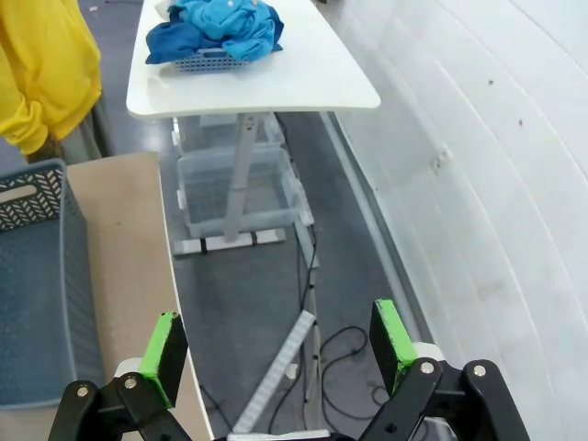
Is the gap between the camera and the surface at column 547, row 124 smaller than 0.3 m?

No.

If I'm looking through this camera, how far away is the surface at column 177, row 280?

Approx. 1.329 m.

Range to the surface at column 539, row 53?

Approx. 0.682 m.

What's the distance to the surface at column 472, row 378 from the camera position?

Approx. 0.083 m.

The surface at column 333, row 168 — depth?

Approx. 1.811 m.

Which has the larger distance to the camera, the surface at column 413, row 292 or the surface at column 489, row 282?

The surface at column 413, row 292.

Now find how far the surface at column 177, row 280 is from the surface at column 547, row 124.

Approx. 1.450 m.

